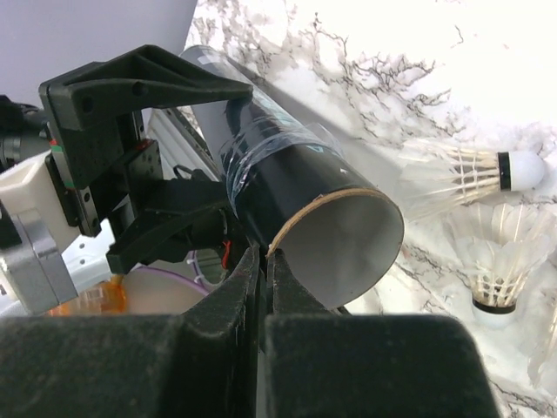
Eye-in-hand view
Prompt: From this vantage point, how far off is point (281, 154)? Tell me briefly.
Response: It's roughly 16.3 cm from the lens.

Prompt: which of point (372, 44) and point (230, 283) does the camera see from farther away
Tell me briefly.
Response: It would be point (372, 44).

Prompt: distance from camera to point (187, 271)? Tell me briefly.
Response: Around 57.2 cm.

Prompt: Which of point (30, 115) or point (309, 263) is the shorter distance from the camera? Tell me briefly.
Response: The closer one is point (309, 263).

Prompt: depth from camera for point (211, 87)
Tell me briefly.
Response: Somewhere near 22.4 cm.

